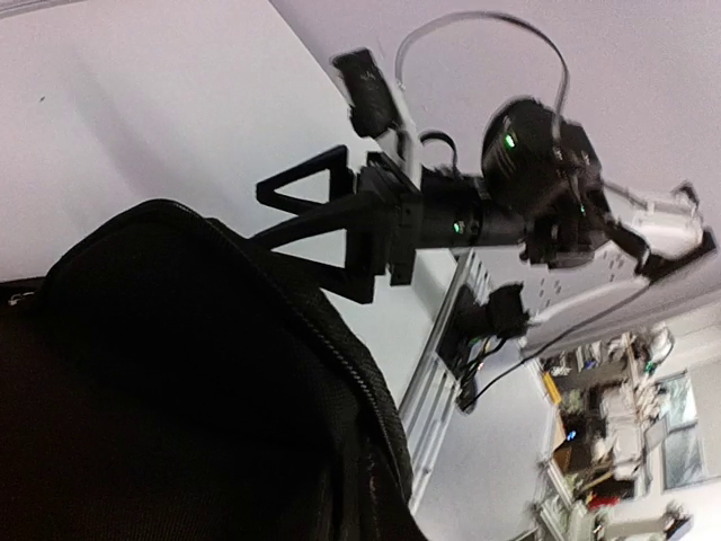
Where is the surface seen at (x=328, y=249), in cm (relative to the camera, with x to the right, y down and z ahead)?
(-3.0, -1.8, 50.6)

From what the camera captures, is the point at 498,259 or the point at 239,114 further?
the point at 498,259

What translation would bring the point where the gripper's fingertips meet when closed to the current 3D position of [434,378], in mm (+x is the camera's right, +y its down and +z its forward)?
(129, 126, 476)

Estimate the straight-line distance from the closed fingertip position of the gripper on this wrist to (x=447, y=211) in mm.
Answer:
188

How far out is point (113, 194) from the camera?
0.32 meters

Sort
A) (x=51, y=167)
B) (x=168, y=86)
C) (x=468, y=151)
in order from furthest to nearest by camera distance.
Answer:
1. (x=468, y=151)
2. (x=168, y=86)
3. (x=51, y=167)

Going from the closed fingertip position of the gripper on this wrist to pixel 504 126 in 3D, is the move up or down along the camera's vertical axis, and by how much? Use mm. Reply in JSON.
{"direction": "up", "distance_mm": 133}

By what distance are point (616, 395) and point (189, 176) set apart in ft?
12.75

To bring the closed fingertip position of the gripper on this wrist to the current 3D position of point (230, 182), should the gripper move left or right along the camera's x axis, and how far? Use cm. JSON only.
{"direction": "left", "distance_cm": 14.3}

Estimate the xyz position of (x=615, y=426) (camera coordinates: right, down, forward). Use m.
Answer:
(2.355, 1.451, 2.643)

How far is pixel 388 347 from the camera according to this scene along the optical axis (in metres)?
0.53

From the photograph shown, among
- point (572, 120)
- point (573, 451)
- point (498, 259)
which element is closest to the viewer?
point (572, 120)

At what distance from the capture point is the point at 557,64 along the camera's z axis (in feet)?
1.70

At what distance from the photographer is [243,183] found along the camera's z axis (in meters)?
0.44

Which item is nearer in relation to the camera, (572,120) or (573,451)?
(572,120)

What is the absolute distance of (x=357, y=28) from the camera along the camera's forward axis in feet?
2.06

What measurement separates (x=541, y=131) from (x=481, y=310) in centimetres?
47.6

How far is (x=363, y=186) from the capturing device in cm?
23.4

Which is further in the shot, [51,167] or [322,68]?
[322,68]

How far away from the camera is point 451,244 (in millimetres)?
263

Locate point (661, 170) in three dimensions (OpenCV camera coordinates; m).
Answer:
(0.554, -0.165, 0.514)

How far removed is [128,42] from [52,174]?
218 millimetres

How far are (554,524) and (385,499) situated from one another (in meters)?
1.03

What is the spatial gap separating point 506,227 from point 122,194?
34.4 centimetres

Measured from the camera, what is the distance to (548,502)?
29.18 inches

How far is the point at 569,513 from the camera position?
0.81 metres

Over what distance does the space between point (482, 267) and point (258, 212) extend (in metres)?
0.54
